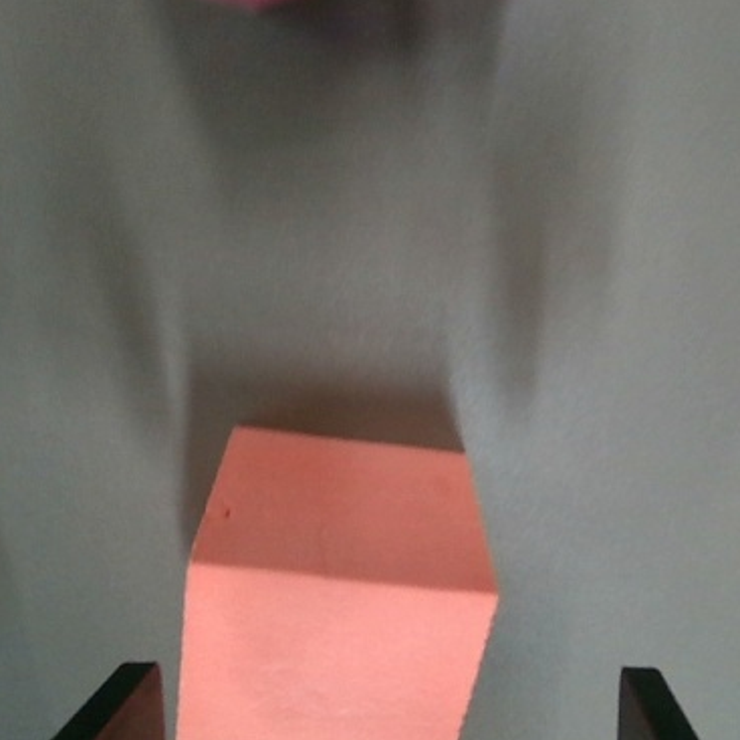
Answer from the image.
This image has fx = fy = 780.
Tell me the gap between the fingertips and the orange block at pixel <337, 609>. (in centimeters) About 2.8 cm
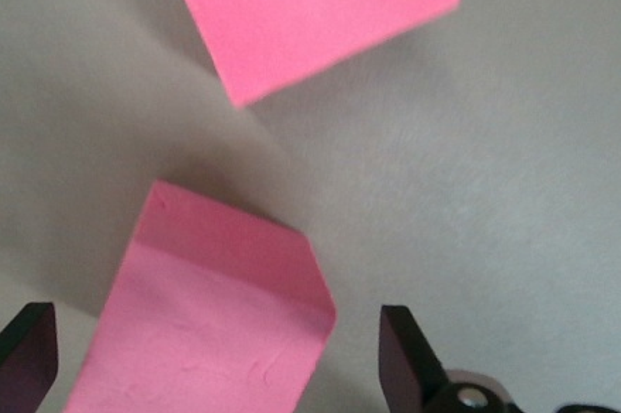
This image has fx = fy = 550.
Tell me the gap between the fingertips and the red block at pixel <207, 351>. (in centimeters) About 1.9 cm
